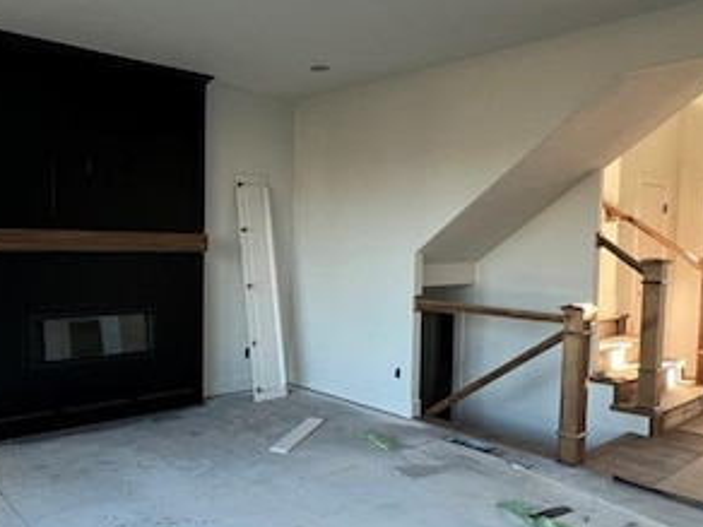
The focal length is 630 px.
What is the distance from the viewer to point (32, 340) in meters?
4.08

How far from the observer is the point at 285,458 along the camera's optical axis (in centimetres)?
395

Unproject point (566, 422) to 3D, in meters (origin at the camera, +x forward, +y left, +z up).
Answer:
(4.18, -1.32, -1.02)

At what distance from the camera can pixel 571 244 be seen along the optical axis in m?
5.36

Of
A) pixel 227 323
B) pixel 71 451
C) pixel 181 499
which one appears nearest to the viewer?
pixel 181 499

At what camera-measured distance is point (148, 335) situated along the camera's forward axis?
475cm

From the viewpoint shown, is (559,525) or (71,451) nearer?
(559,525)

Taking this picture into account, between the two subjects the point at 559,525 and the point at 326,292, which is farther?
the point at 326,292

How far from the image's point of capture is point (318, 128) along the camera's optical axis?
582cm

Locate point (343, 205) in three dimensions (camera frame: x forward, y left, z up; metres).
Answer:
(5.65, 0.13, 0.50)

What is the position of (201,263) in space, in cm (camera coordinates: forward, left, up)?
(509, 129, -1)

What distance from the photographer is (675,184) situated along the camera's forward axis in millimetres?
7394

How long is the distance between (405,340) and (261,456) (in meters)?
1.68

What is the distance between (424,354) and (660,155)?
11.1 ft

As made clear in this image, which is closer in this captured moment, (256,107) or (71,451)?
(71,451)

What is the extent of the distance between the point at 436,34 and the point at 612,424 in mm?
3354

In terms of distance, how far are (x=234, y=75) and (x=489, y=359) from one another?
330cm

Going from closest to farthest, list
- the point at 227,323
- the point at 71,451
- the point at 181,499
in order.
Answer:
the point at 181,499 < the point at 71,451 < the point at 227,323

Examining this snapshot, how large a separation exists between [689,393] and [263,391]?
3700 mm

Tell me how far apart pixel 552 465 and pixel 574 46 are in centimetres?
263

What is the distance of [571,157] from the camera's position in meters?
4.86

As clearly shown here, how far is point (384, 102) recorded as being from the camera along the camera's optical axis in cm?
531

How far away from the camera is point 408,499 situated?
3419 millimetres
